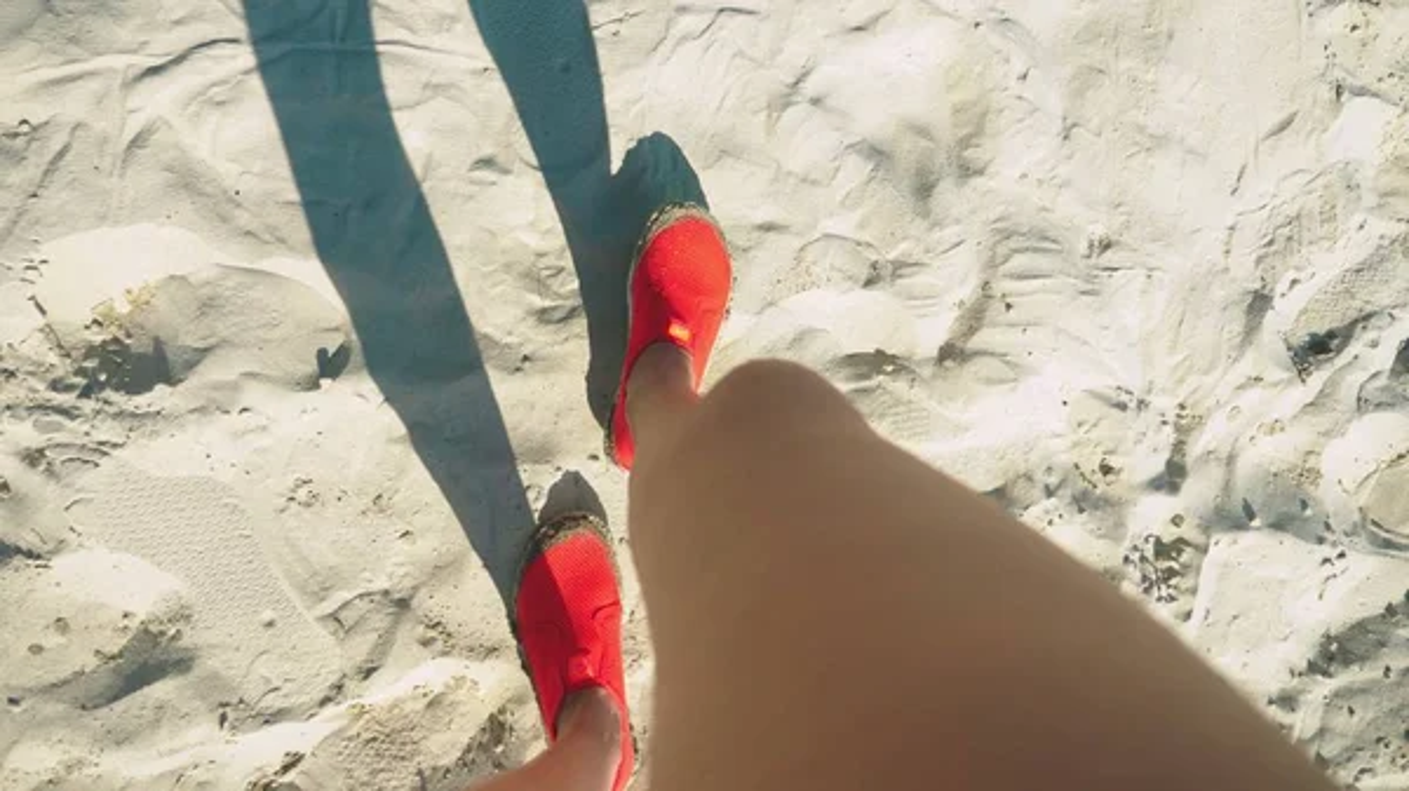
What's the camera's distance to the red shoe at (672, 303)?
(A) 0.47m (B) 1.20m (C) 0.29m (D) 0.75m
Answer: (B) 1.20m
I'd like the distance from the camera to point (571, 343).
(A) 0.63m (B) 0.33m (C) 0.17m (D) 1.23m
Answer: (D) 1.23m
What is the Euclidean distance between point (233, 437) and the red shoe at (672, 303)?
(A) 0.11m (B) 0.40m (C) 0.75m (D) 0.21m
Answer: (B) 0.40m
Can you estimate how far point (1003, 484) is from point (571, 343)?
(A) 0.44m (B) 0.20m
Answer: (A) 0.44m
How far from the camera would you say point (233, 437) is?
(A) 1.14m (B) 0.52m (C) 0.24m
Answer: (A) 1.14m
